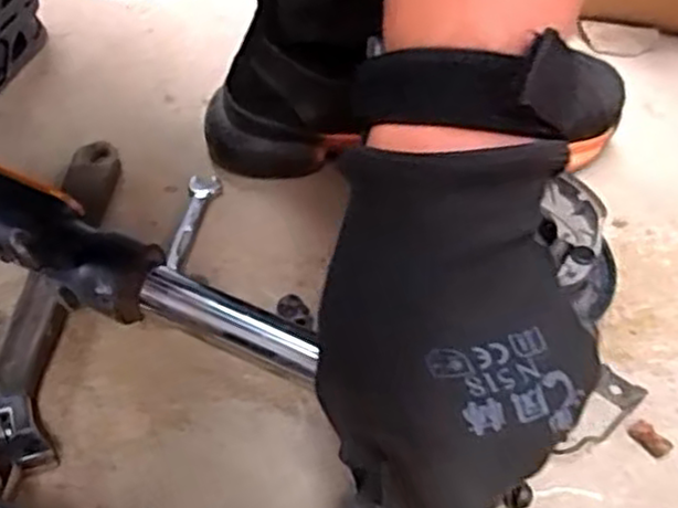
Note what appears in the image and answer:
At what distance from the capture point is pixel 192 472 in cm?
36.9

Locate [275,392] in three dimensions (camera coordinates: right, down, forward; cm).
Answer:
(-3.5, 7.4, 40.2)

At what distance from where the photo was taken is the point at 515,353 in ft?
0.79

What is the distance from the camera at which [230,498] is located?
36.0 cm

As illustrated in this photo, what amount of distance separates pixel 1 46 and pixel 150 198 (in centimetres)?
18.8

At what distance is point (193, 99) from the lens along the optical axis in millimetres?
596

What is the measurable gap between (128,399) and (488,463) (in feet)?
0.73

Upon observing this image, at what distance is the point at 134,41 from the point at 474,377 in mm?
504

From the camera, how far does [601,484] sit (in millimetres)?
392

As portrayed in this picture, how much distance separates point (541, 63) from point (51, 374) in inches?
11.79

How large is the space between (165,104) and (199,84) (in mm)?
37

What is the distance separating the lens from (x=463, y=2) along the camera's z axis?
8.69 inches

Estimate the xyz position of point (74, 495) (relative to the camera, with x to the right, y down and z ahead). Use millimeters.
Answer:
(-129, 117, 350)

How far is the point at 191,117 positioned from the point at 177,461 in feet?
0.98

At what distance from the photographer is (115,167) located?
51.2cm

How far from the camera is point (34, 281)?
422 mm

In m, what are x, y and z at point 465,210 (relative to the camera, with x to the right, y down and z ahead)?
(0.036, -0.012, 0.241)

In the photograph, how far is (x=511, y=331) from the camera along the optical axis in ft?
0.80
